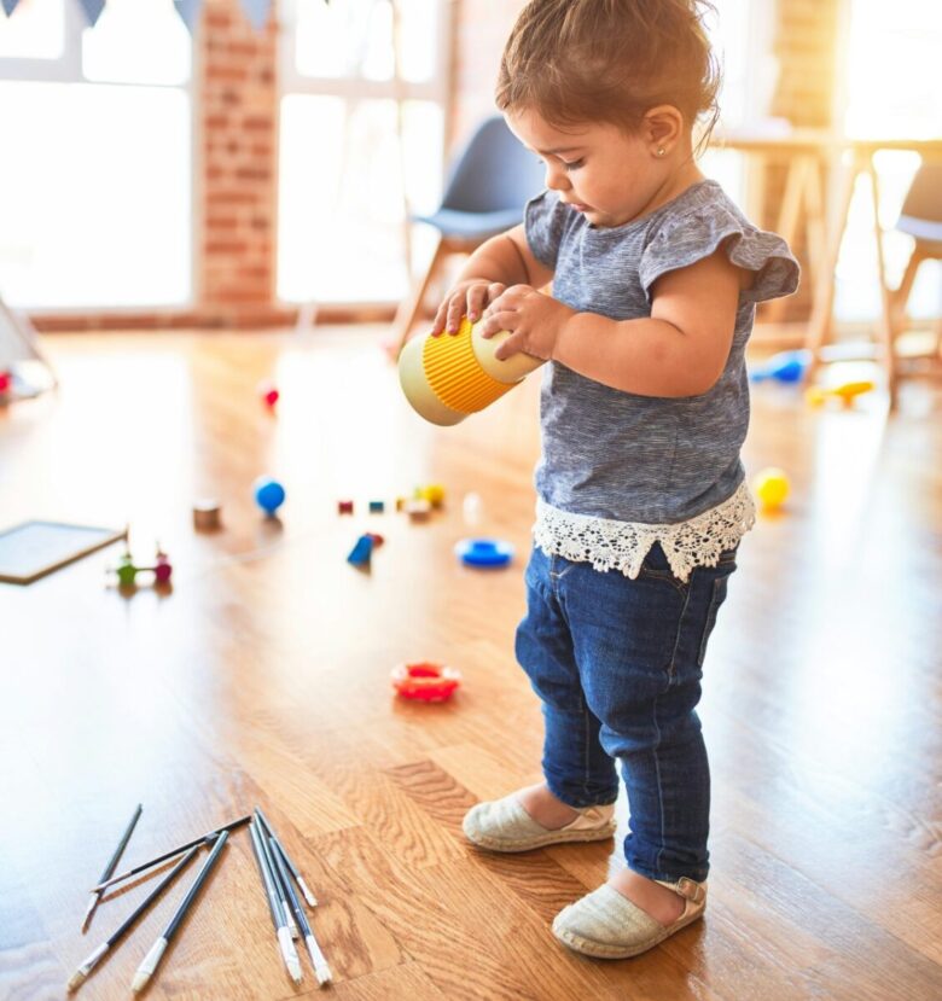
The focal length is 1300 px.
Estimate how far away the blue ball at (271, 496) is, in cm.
239.6
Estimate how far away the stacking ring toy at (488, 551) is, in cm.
220.1
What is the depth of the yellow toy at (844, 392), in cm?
364.8
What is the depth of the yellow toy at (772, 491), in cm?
258.4
